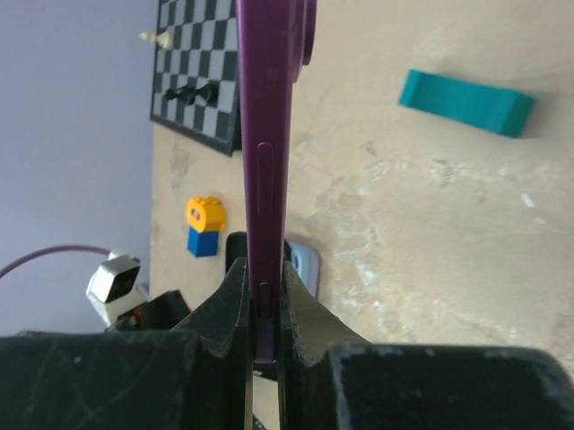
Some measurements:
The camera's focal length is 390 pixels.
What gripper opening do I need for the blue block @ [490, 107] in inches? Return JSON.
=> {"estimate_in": 0.9}
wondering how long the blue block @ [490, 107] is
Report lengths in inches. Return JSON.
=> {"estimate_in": 3.0}
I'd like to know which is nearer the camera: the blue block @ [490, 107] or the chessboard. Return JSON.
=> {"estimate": "blue block"}
